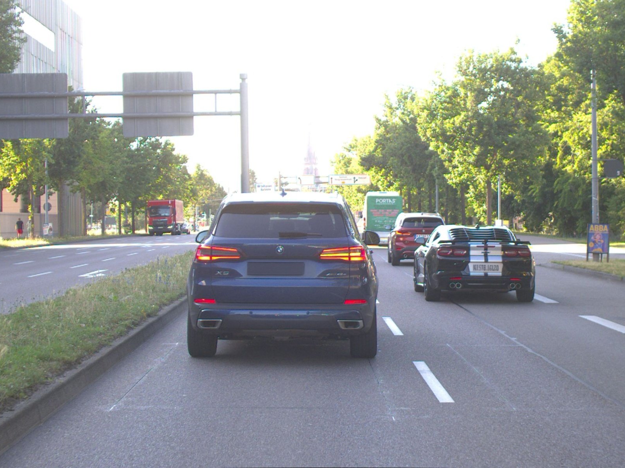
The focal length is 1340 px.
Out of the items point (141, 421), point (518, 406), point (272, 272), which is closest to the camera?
point (141, 421)

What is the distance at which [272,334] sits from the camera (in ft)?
41.5

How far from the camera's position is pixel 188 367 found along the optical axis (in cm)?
1321

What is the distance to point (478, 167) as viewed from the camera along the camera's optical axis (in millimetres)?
65696

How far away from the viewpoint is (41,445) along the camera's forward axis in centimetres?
885

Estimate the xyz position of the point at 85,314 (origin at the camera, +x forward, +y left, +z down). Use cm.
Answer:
(1639, 278, 97)

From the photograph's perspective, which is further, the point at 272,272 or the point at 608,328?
the point at 608,328

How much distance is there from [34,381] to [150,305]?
27.8 ft

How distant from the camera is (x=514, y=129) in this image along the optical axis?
2442 inches

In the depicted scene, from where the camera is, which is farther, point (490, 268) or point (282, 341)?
point (490, 268)

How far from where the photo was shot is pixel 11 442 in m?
8.39

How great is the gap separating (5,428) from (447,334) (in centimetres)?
947

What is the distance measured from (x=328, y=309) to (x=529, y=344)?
4.00m

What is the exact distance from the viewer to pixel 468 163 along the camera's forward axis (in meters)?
72.4

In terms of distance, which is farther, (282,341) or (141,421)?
(282,341)

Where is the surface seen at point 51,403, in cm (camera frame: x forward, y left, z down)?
(970, 189, 122)

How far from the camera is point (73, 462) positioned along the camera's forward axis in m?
8.25

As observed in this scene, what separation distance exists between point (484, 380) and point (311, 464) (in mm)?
4468

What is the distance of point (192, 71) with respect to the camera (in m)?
62.0

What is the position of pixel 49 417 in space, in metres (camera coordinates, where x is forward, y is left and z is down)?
(9.56, 1.87, 1.30)

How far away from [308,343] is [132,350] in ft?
6.21

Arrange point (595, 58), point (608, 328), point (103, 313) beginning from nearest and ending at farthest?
1. point (103, 313)
2. point (608, 328)
3. point (595, 58)

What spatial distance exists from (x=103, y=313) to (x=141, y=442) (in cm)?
783
